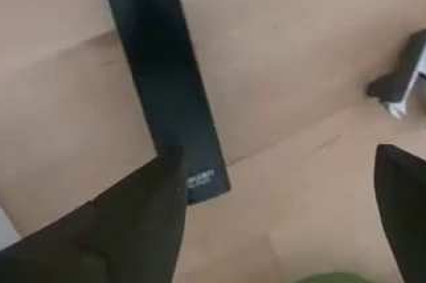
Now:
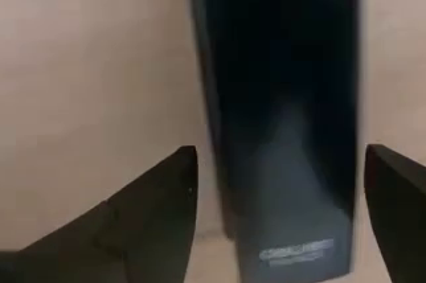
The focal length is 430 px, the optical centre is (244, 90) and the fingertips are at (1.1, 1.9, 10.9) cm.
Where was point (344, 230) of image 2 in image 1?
[219, 165]
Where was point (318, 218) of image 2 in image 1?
[205, 160]
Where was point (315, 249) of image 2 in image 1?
[205, 176]
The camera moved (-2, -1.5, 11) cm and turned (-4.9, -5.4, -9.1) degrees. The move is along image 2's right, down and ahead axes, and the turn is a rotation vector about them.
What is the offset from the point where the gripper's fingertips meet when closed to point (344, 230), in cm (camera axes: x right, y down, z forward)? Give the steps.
Match in image 1: (219, 165)
Lens distortion: small
Without the rotation = (219, 165) rotated by (4.9, 5.4, 9.1) degrees = (251, 126)
Disparity in y = 126 - 230 = -104 px
Pixels from centre = 126 - 90 = 36 px
Depth = (focal length * move down - pixels from centre * move ahead) / disparity = (430 * (-1.5) - 36 * 11) / (-104) = (-645 - 396) / (-104) = -1041 / (-104) = 10.0 cm
Right of the camera = (x - centre x) * depth / focal length = (344 - 244) * 10.0 / 430 = 2.3 cm
Down from the camera = (y - centre y) * depth / focal length = (230 - 90) * 10.0 / 430 = 3.3 cm
Offset = (right, down, depth) - fingertips = (2.3, 3.3, 10.0) - (1.1, 1.9, 10.9) = (1.2, 1.4, -0.9) cm
Between the fingers? maybe
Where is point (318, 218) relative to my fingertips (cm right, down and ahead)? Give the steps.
Match in image 1: (205, 160)
Lens distortion: small
Without the rotation = (205, 160) rotated by (4.9, 5.4, 9.1) degrees = (238, 119)
Disparity in y = 119 - 218 = -99 px
Pixels from centre = 119 - 90 = 29 px
Depth = (focal length * move down - pixels from centre * move ahead) / disparity = (430 * (-1.5) - 29 * 11) / (-99) = (-645 - 319) / (-99) = -964 / (-99) = 9.7 cm
Right of the camera = (x - centre x) * depth / focal length = (318 - 244) * 9.7 / 430 = 1.7 cm
Down from the camera = (y - centre y) * depth / focal length = (218 - 90) * 9.7 / 430 = 2.9 cm
Offset = (right, down, depth) - fingertips = (1.7, 2.9, 9.7) - (1.1, 1.9, 10.9) = (0.6, 1.0, -1.2) cm
Between the fingers? yes
